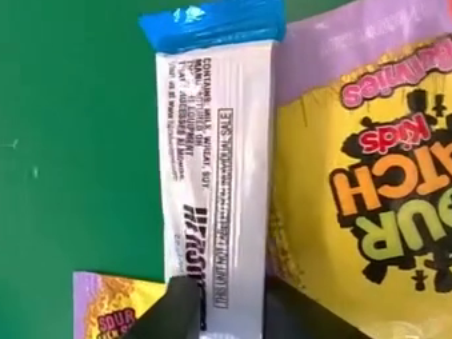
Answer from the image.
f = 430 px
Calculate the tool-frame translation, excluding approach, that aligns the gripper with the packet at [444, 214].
4.4 cm right; 2.6 cm up
